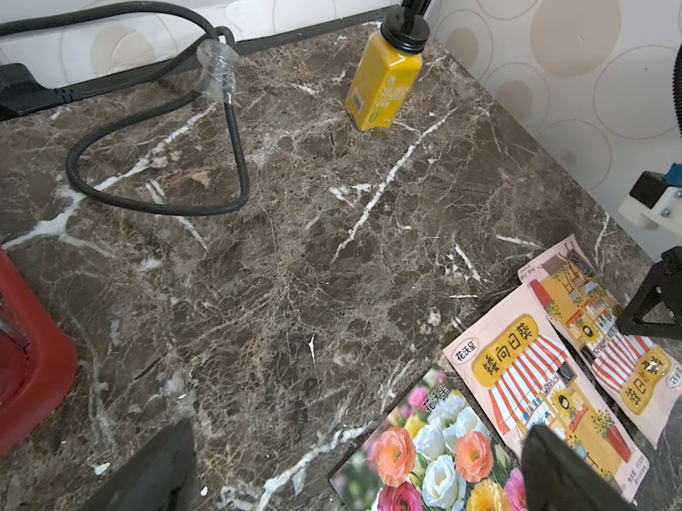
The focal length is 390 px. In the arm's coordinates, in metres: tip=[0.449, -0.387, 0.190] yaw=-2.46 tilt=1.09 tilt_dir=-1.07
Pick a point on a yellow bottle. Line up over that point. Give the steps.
Yellow bottle: at (390, 65)
Going straight down, the gripper lands at: (260, 482)
Error right in the image: about 0.064 m
Error up in the image: about 0.290 m
Image right, in the arm's axes = (cos(yaw), sin(yaw)) = (cos(-2.46), sin(-2.46)) = (-0.777, -0.630)
Image up, in the arm's axes = (-sin(yaw), cos(yaw)) = (0.630, -0.777)
Move = error right * image right + error up * image up = 0.064 * (-0.777, -0.630) + 0.290 * (0.630, -0.777) = (0.133, -0.266) m
New position = tip + move = (0.449, -0.387) + (0.133, -0.266) = (0.582, -0.653) m
Length of the move = sqrt(0.133^2 + (-0.266)^2) = 0.297 m
Lined up before moving (within 0.02 m)? 0.297 >= 0.02, so no
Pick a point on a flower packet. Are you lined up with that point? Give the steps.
Flower packet: at (641, 377)
Going straight down, the gripper lands at: (260, 482)
Error right in the image: about 0.355 m
Error up in the image: about 0.084 m
Image right, in the arm's axes = (cos(yaw), sin(yaw)) = (cos(-2.46), sin(-2.46)) = (-0.777, -0.630)
Image up, in the arm's axes = (-sin(yaw), cos(yaw)) = (0.630, -0.777)
Move = error right * image right + error up * image up = 0.355 * (-0.777, -0.630) + 0.084 * (0.630, -0.777) = (-0.223, -0.289) m
New position = tip + move = (0.449, -0.387) + (-0.223, -0.289) = (0.226, -0.676) m
Length of the move = sqrt((-0.223)^2 + (-0.289)^2) = 0.365 m
Lined up (within 0.02 m)? 0.365 >= 0.02, so no
